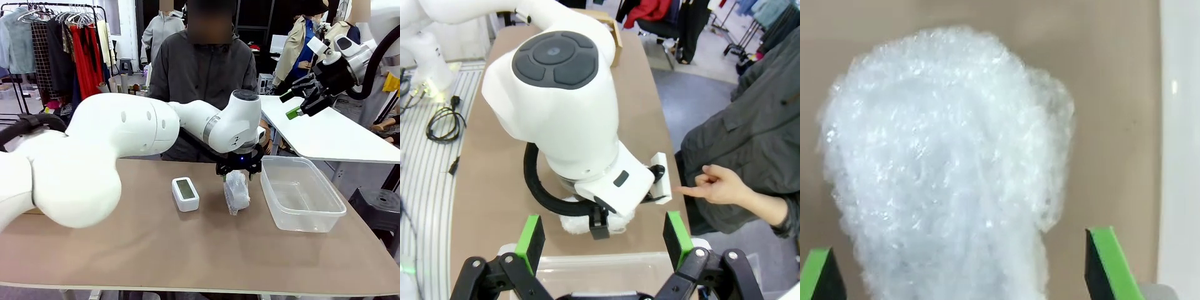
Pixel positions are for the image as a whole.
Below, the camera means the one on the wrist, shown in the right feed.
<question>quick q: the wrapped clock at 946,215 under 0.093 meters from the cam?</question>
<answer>No</answer>
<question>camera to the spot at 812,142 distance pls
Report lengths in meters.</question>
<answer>0.212 meters</answer>
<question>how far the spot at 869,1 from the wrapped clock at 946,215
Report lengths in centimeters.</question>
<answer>12.1 centimeters</answer>
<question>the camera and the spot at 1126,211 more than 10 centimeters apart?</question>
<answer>Yes</answer>
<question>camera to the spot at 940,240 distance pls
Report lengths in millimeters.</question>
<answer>147 millimeters</answer>
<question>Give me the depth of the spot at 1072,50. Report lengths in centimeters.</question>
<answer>22.7 centimeters</answer>
